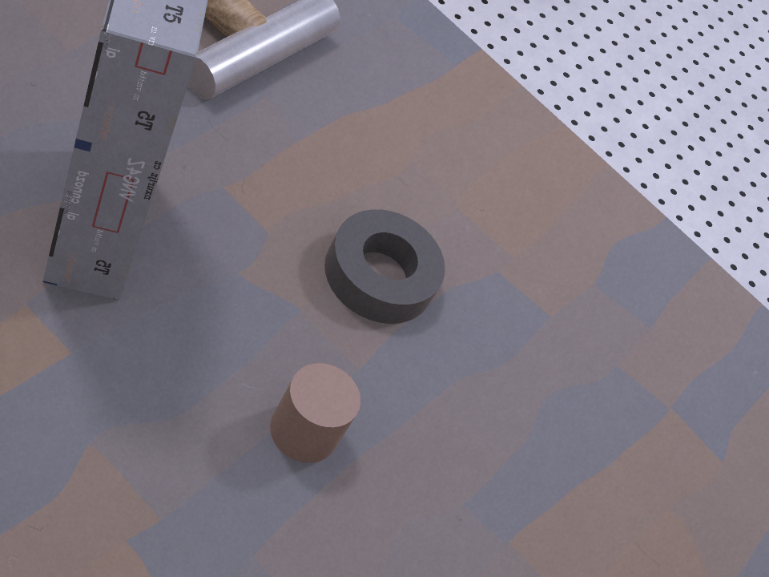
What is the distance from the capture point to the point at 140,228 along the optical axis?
62.1cm

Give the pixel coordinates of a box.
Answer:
(122, 140)

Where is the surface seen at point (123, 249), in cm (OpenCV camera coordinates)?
(-12.6, -1.9, 63.4)

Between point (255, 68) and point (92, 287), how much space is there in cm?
18.5

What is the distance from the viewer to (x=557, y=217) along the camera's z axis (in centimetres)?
81.0

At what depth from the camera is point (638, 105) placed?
77.56 inches

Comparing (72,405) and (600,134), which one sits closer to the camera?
(72,405)

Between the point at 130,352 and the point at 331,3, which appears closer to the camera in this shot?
the point at 130,352

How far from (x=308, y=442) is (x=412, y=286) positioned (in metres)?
0.121

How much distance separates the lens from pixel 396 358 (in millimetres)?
706

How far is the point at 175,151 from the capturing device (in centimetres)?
73.7

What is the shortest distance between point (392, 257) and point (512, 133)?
0.147m

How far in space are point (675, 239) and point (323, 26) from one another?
25.9 centimetres

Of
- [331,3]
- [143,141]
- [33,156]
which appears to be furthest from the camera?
[331,3]

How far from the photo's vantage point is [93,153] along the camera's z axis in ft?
1.906

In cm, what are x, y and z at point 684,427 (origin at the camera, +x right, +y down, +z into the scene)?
(17.0, 7.9, 74.6)

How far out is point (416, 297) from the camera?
0.710m

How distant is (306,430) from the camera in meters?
0.628
